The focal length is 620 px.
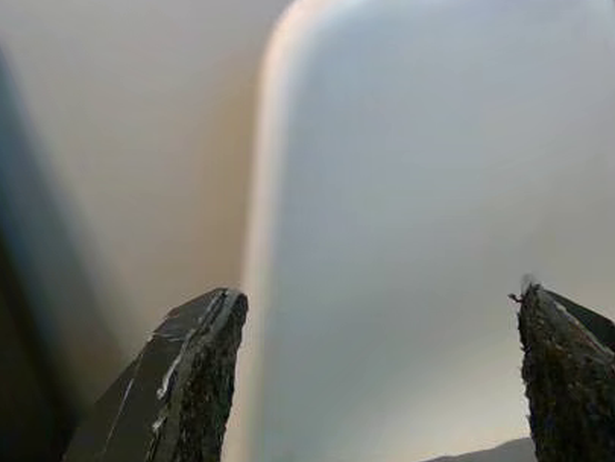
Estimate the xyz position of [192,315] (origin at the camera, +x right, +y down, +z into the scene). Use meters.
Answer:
(-0.018, 0.013, 0.097)

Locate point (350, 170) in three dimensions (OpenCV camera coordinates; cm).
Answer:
(2.5, -3.5, 36.1)

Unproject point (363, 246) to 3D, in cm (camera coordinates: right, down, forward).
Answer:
(3.5, 1.0, 38.8)

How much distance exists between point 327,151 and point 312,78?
42 millimetres

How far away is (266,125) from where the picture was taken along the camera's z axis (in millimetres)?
323

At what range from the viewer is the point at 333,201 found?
1.181 feet

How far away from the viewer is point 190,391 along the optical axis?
81 millimetres

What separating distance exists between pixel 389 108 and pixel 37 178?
353mm

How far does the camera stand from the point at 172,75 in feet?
1.677

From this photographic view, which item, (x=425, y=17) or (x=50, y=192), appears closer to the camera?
(x=425, y=17)

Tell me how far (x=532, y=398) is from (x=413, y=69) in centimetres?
28.7

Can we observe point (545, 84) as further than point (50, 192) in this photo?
No

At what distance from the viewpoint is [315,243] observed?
1.183 feet

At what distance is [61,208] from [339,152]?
1.124ft

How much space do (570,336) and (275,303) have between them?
26.5 centimetres

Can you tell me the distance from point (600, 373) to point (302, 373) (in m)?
0.315

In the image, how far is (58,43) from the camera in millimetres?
479

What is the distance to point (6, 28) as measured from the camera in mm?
465

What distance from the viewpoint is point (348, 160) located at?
35.8cm

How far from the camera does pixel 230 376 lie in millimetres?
103
